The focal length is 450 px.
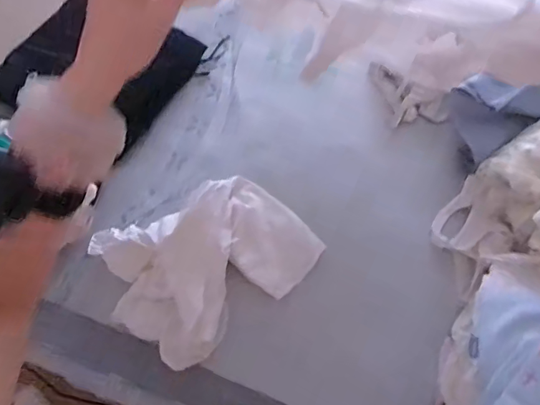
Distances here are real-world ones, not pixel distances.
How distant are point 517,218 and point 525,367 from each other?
22.1 centimetres

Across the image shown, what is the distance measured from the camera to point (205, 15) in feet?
3.094

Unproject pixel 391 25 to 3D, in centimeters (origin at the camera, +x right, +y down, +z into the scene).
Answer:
(23.0, -33.4, 84.2)

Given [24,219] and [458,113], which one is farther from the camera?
[458,113]

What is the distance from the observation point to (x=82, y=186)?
400 mm

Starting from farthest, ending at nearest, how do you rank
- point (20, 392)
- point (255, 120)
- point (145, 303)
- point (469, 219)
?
point (20, 392) → point (255, 120) → point (469, 219) → point (145, 303)

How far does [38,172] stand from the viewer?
1.177ft

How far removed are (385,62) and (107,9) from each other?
2.112ft

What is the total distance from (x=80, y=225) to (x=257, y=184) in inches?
12.65

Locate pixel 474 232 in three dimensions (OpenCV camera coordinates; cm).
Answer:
(34.8, 5.0, 75.9)

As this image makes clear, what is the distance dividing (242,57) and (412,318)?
1.958 ft

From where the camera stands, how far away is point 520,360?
588mm

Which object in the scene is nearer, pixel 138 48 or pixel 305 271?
pixel 138 48

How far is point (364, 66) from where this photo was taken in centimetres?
88.9

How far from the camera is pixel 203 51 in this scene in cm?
91.6

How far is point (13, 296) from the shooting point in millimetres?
390

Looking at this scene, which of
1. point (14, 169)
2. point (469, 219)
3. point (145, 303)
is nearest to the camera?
point (14, 169)

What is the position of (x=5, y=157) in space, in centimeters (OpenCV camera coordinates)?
(-20.3, -3.5, 34.2)

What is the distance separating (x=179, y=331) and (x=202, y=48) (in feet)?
1.856

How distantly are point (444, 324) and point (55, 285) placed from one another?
65.0 cm

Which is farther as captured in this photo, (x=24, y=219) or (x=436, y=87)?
(x=436, y=87)

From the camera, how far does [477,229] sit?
75.8 centimetres

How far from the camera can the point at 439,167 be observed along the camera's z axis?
80.3 cm
